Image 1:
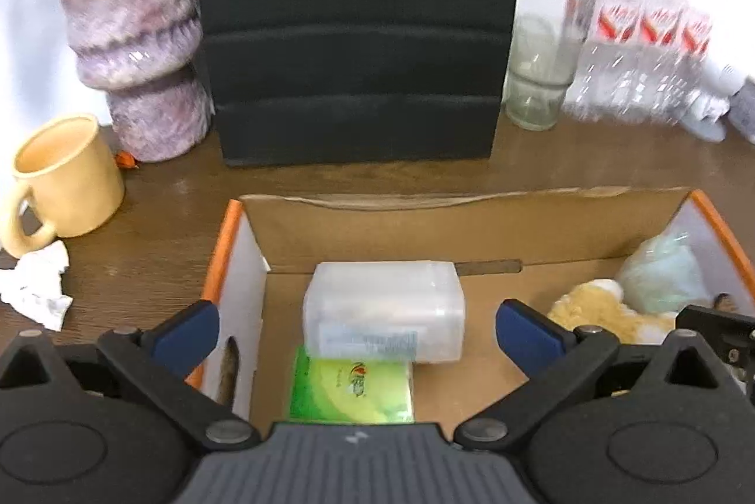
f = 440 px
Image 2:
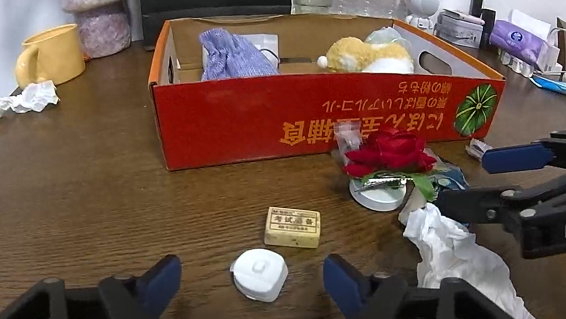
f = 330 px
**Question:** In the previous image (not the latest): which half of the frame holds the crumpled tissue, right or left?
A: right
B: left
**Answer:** B

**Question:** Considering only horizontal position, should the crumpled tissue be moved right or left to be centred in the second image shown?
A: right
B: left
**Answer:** B

